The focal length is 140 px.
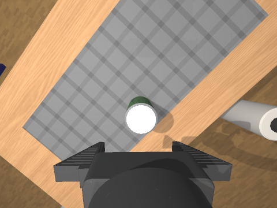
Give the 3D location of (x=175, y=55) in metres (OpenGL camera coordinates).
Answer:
(0.096, 0.127, -0.366)

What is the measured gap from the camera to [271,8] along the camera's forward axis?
352mm

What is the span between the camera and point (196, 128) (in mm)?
403

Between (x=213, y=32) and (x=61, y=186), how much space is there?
64.0cm

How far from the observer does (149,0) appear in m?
0.34

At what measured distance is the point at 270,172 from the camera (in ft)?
4.56

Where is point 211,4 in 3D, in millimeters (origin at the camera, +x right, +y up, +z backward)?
(177, 243, -347)

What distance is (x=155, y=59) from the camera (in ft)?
1.20

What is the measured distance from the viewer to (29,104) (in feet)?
1.26

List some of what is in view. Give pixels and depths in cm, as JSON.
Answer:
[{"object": "can", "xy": [140, 116], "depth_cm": 26.8}]

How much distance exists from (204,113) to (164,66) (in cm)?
17.2

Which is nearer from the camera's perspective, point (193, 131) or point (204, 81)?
point (204, 81)

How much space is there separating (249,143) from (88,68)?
157.4 centimetres

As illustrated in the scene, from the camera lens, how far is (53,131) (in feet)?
1.31

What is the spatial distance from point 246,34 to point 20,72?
61.6 cm

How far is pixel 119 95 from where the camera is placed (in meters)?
0.38
